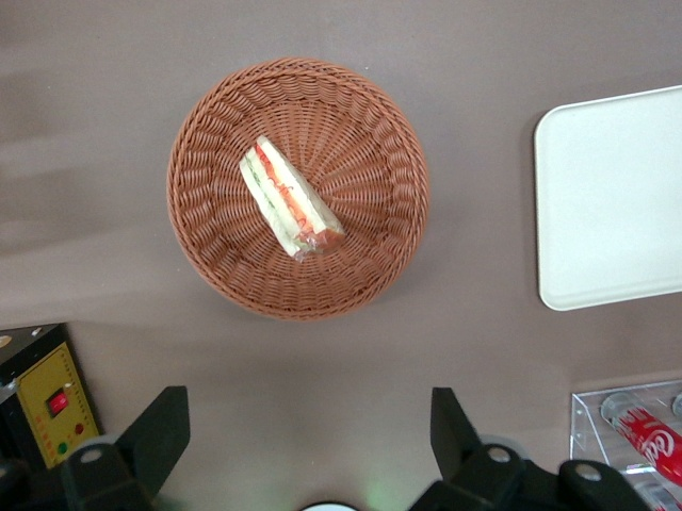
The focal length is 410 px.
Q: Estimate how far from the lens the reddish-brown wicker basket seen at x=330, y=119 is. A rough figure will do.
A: Maybe 19in.
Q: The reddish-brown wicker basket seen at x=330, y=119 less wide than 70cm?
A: yes
